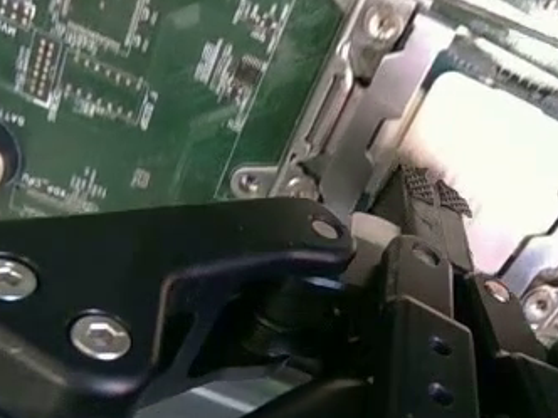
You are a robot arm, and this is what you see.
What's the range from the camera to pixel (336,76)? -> Maybe 150 mm.
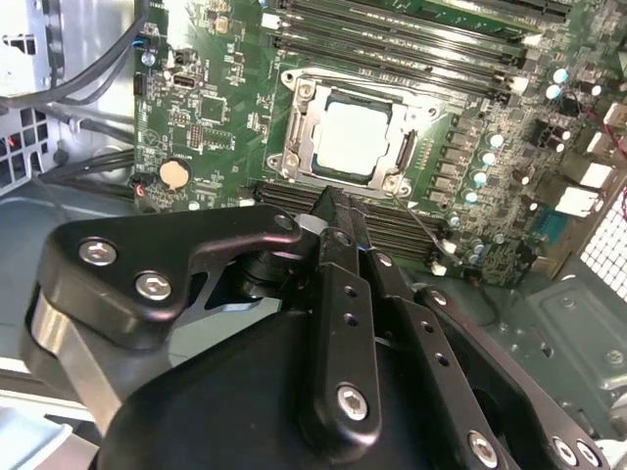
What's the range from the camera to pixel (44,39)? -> Maybe 171 mm.
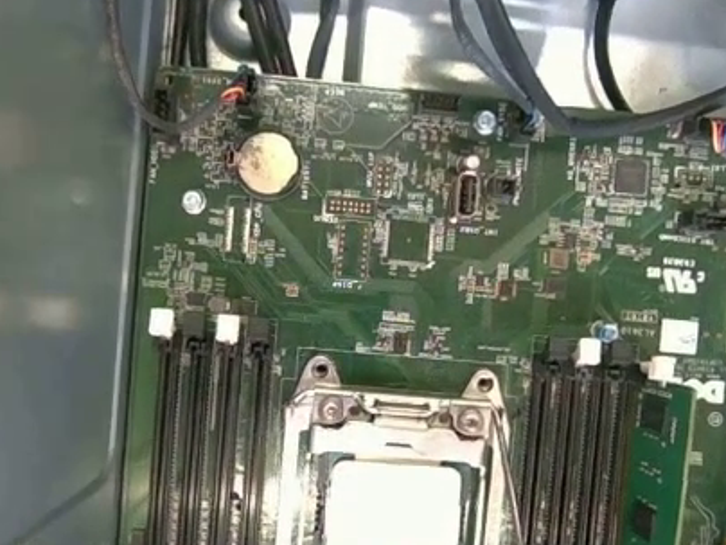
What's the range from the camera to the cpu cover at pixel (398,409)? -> Maybe 233 mm.
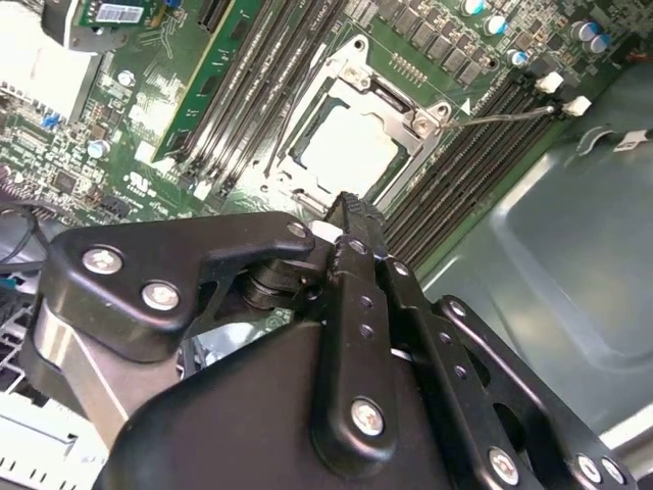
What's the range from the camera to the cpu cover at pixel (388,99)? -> Maybe 212 mm.
